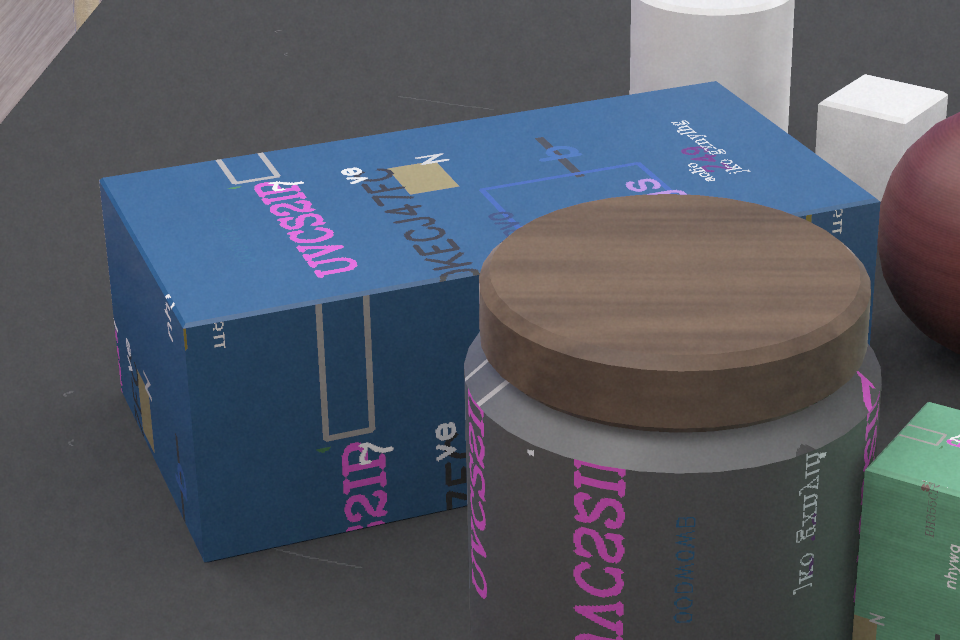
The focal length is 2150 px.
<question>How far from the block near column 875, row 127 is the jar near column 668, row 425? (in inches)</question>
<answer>11.6</answer>
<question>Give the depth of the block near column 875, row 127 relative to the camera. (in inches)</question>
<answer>25.0</answer>
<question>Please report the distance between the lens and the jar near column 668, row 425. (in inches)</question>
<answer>14.3</answer>
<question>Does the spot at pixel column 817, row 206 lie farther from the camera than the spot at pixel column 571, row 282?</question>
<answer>Yep</answer>
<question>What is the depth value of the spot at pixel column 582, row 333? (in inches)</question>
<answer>14.5</answer>
